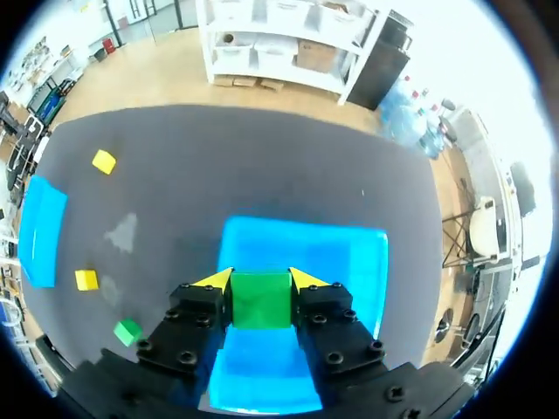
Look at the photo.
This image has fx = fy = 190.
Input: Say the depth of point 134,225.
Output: Approximately 21.9 cm.
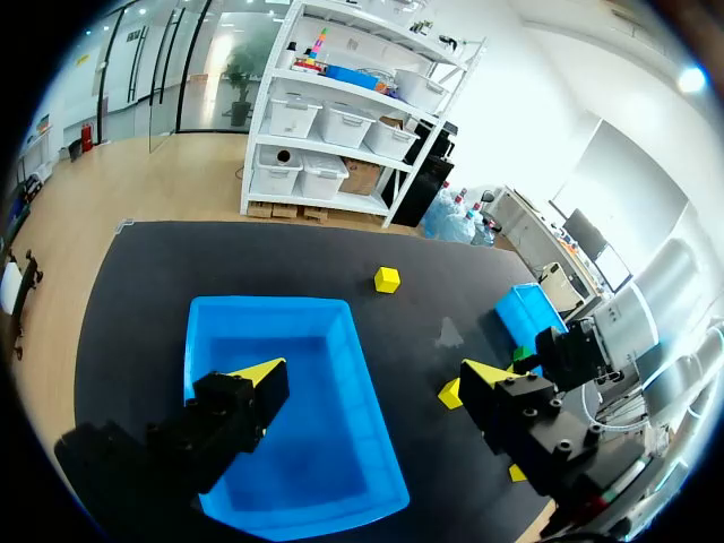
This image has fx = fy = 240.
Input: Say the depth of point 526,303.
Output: Approximately 55.9 cm.
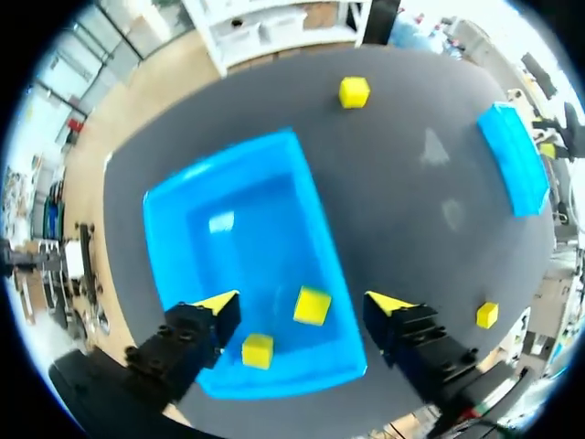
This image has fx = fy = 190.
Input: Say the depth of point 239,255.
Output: Approximately 21.1 cm.
